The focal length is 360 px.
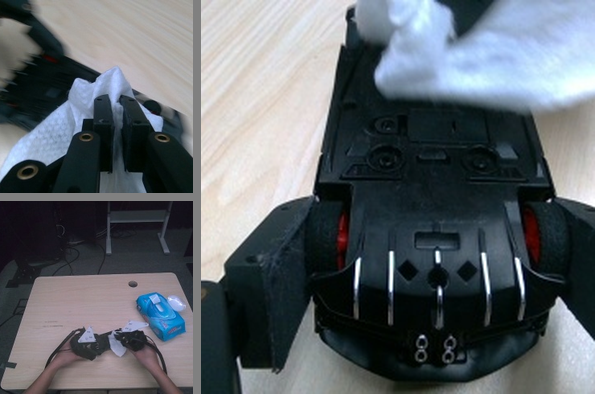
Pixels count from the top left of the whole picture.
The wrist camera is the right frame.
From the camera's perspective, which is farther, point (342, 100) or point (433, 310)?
point (342, 100)

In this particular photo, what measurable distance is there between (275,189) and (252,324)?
3.49 inches

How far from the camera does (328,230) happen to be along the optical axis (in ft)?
0.27

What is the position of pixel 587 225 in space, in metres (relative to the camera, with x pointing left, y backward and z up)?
(-0.040, -0.075, -0.006)

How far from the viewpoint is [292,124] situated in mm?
166

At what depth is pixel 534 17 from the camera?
0.11 metres

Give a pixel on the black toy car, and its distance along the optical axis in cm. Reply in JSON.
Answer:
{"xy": [434, 238], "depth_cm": 7.8}

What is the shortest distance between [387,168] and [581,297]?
54mm

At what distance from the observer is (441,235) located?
0.257ft

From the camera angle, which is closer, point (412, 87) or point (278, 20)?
point (412, 87)

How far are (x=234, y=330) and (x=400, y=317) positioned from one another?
3.1 cm

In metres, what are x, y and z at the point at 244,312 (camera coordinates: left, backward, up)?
(0.028, -0.065, -0.021)

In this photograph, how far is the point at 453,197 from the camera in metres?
0.09

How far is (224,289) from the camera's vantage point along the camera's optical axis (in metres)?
0.06

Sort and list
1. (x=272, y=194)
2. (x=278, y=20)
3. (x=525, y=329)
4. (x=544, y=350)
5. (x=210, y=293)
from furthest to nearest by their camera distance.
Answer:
(x=278, y=20)
(x=272, y=194)
(x=544, y=350)
(x=525, y=329)
(x=210, y=293)

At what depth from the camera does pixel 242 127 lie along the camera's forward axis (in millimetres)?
168

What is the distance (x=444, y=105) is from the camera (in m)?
0.10
